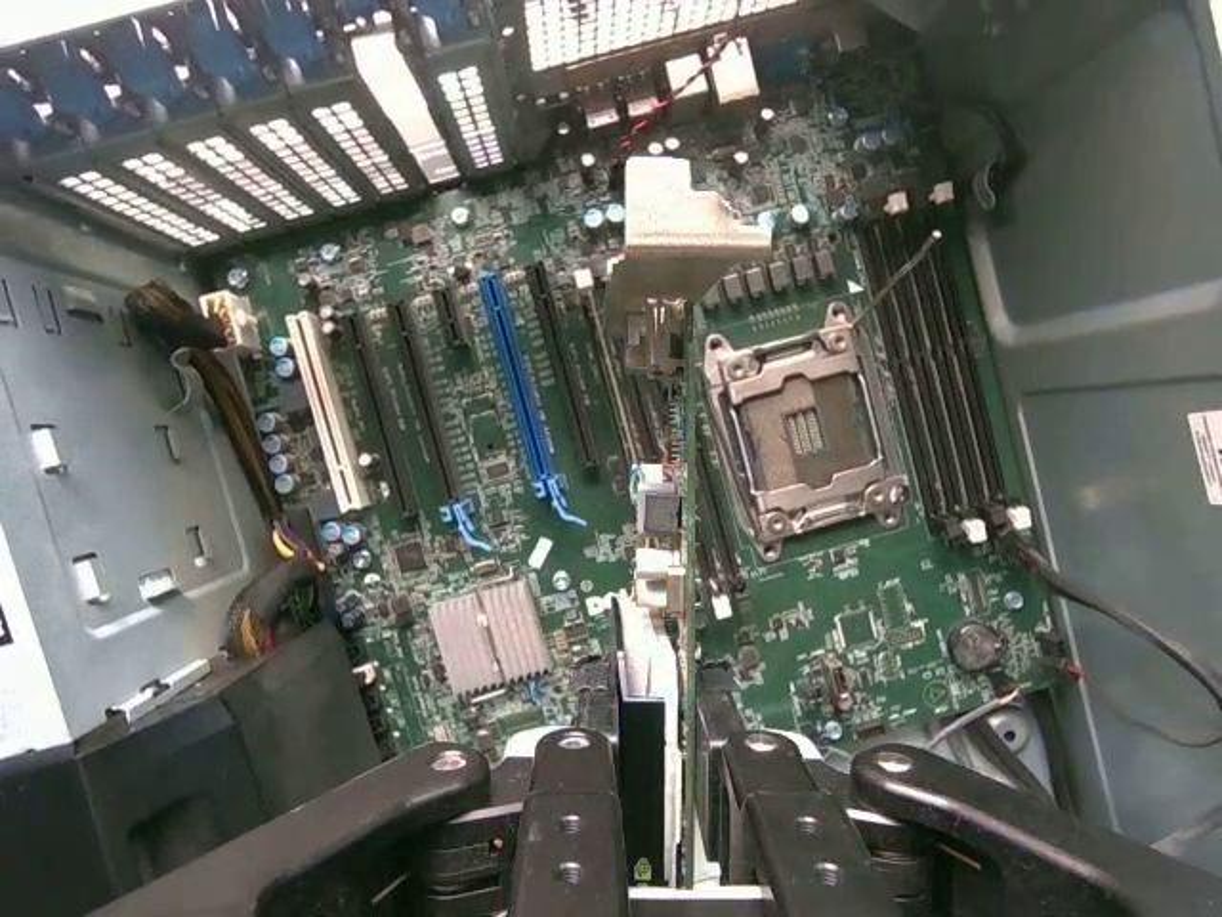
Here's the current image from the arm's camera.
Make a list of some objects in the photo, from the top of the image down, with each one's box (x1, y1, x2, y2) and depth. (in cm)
green motherboard: [216, 52, 1046, 757], 33.8 cm
black cable bundle: [124, 281, 323, 657], 26.8 cm
black cable bundle: [1010, 541, 1222, 749], 25.1 cm
silver heatsink: [430, 579, 550, 695], 32.6 cm
black cable bundle: [1027, 690, 1077, 814], 35.6 cm
black cable bundle: [964, 720, 1054, 802], 35.6 cm

